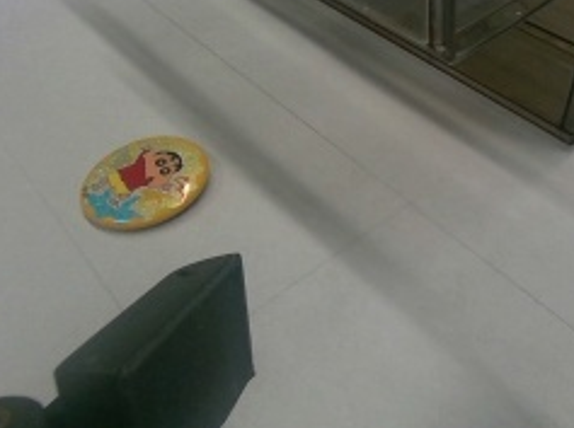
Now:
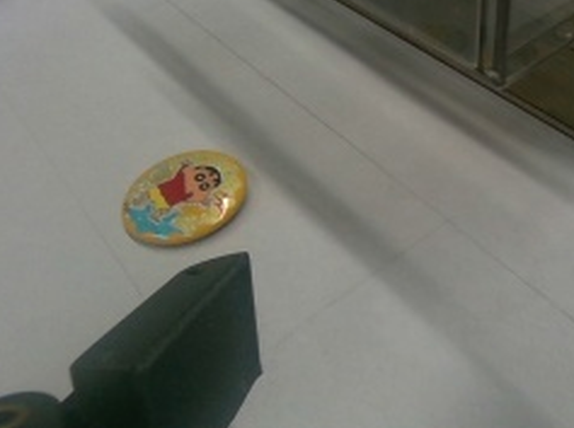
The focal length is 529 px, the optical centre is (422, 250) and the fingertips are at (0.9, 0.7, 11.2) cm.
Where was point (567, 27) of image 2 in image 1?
[515, 7]
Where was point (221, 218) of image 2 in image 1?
[182, 202]
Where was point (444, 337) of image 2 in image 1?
[406, 315]
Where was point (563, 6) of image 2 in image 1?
out of view
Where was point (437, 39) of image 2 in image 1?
[391, 19]
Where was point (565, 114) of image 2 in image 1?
[526, 100]
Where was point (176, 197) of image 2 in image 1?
[137, 182]
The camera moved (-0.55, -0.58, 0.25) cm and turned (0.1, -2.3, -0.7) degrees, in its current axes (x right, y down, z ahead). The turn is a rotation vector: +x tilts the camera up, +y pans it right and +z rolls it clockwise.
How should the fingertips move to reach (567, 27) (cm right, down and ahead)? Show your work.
Same point in image 1: (515, 7)
Lens distortion: small
Corrected for the turn = (515, 7) rotated by (-0.1, 2.3, 0.7) degrees = (540, 7)
Parallax in x = 540 − 567 = -27 px
Pixels from centre = 540 − 422 = 118 px
Depth = (focal length × move right − pixels from centre × move ahead) / parallax = (529 × (-0.55) − 118 × 0.25) / (-27) = (-290.95 − 29.5) / (-27) = -320.45 / (-27) = 11.9 cm
Right of the camera = (x − centre x) × depth / focal length = (567 − 422) × 11.9 / 529 = 3.3 cm
Down from the camera = (y − centre y) × depth / focal length = (27 − 250) × 11.9 / 529 = -5.0 cm
From the fingertips = (right, down, depth) − fingertips = (3.3, -5.0, 11.9) − (0.9, 0.7, 11.2) = (2.4, -5.7, 0.7) cm
Between the fingers? no
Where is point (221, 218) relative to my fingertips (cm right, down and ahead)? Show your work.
Same point in image 1: (182, 202)
Lens distortion: small
Corrected for the turn = (182, 202) rotated by (-0.1, 2.3, 0.7) degrees = (208, 201)
Parallax in y = 201 − 218 = -17 px
Pixels from centre = 201 − 250 = -49 px
Depth = (focal length × move down − pixels from centre × move ahead) / parallax = (529 × (-0.58) − (-49) × 0.25) / (-17) = (-306.82 − (-12.25)) / (-17) = -294.57 / (-17) = 17.3 cm
Right of the camera = (x − centre x) × depth / focal length = (221 − 422) × 17.3 / 529 = -6.6 cm
Down from the camera = (y − centre y) × depth / focal length = (218 − 250) × 17.3 / 529 = -1.0 cm
From the fingertips = (right, down, depth) − fingertips = (-6.6, -1.0, 17.3) − (0.9, 0.7, 11.2) = (-7.5, -1.7, 6.1) cm
Between the fingers? no
